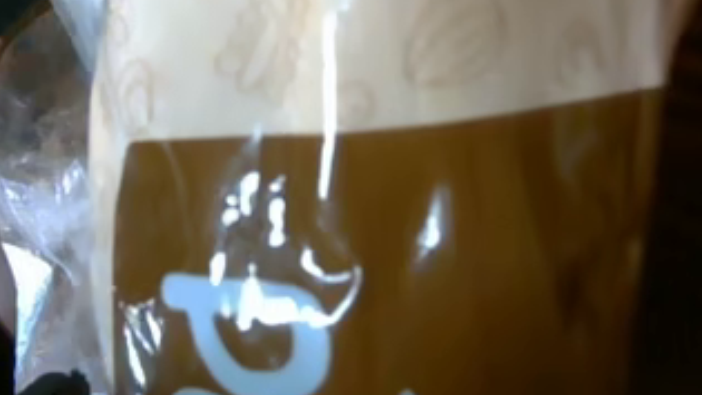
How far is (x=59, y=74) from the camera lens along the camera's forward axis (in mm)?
136

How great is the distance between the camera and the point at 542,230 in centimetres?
5.5

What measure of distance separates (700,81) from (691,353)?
3.2 cm

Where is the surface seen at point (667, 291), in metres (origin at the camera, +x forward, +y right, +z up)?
(0.086, 0.035, -0.010)

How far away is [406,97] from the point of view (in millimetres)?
52

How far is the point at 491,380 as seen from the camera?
0.184 feet

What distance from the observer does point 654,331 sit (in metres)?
0.09

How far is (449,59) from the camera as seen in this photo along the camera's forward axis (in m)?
0.05

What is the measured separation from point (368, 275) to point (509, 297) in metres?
0.01

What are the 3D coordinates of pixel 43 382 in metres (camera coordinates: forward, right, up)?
(0.086, -0.037, -0.022)

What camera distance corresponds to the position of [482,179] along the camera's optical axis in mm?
53

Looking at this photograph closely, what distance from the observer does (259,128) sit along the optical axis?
0.183 ft

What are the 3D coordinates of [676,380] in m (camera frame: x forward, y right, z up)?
(0.090, 0.038, -0.021)

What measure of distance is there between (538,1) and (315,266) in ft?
0.08

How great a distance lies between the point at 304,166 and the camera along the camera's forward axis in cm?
5.5
